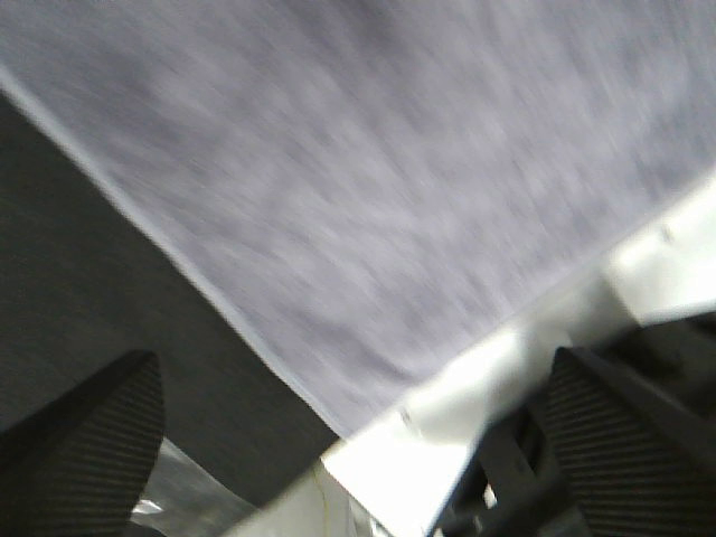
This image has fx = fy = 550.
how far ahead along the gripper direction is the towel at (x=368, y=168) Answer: approximately 115 millimeters
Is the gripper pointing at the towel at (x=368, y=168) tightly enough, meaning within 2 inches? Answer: yes
